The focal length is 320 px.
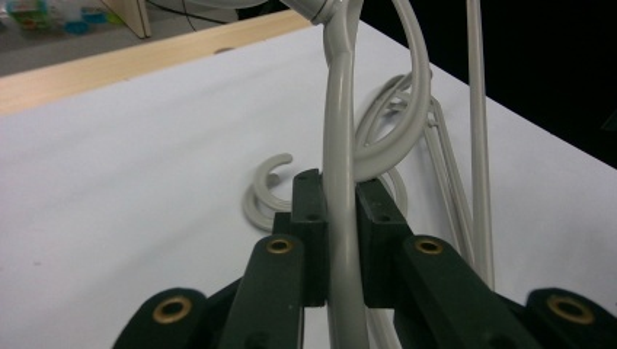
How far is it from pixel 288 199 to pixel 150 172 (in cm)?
12.7

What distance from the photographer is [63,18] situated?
154.1 centimetres

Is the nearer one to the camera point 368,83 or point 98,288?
point 98,288

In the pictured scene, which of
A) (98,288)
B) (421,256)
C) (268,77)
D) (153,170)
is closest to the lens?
(421,256)

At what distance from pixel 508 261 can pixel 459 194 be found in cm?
7.5

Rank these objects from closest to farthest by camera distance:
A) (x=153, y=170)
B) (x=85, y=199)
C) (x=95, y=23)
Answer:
(x=85, y=199), (x=153, y=170), (x=95, y=23)

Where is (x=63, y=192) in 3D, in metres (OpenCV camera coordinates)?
(-0.199, 0.015, 0.255)

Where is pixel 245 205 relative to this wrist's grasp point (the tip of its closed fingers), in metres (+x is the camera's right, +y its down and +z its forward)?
(-0.064, 0.021, 0.161)

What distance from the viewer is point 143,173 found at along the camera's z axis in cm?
28.1

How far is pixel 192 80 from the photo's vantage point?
37.8 cm

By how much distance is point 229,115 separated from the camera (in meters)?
0.349

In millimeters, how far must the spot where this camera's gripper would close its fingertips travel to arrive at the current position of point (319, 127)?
259

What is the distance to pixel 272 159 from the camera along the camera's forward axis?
29.8 centimetres

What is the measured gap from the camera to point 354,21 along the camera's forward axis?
0.427ft

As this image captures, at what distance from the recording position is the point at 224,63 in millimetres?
413

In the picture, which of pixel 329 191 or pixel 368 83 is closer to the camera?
pixel 329 191

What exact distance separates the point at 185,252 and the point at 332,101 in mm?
191

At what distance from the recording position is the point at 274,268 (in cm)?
6.4

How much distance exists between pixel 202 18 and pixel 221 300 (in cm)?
197.2

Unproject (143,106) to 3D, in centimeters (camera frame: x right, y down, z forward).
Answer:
(-17.4, -7.2, 33.4)

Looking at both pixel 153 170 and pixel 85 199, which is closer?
pixel 85 199

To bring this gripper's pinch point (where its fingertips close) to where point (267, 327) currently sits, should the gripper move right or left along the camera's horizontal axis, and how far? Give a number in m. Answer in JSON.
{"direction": "left", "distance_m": 0.017}

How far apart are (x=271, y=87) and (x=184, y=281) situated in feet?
0.835

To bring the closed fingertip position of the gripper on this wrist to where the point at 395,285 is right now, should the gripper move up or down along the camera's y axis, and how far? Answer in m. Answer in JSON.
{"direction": "down", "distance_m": 0.021}

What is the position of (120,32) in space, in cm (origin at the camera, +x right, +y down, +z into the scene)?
(-95.1, -71.9, 158.8)

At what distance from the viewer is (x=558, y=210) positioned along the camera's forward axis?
0.338m

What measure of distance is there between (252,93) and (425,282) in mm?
354
